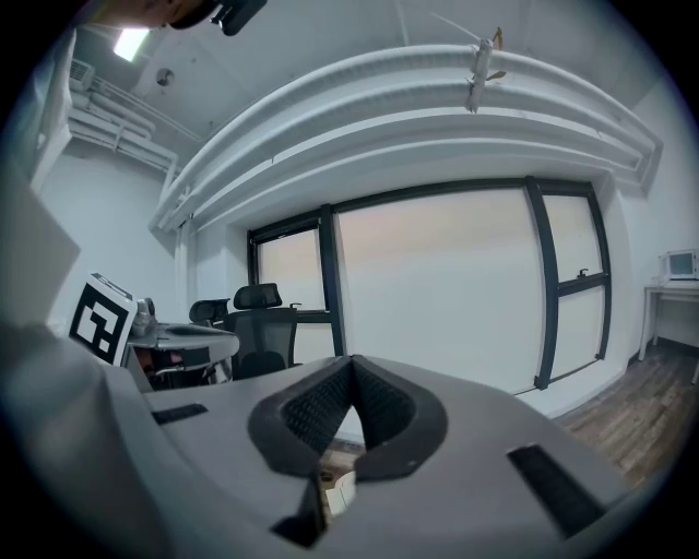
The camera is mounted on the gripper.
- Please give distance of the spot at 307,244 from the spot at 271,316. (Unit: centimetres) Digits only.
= 68.2
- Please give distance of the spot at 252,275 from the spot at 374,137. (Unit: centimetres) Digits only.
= 161.8
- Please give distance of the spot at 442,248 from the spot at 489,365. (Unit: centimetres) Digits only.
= 95.4
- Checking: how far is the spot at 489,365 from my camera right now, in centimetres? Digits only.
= 91.3
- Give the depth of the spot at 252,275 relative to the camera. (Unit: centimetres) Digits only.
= 156.3
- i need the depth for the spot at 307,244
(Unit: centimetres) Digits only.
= 140.6
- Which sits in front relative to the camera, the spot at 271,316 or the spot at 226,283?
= spot at 271,316
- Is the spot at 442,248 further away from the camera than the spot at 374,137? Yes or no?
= Yes.
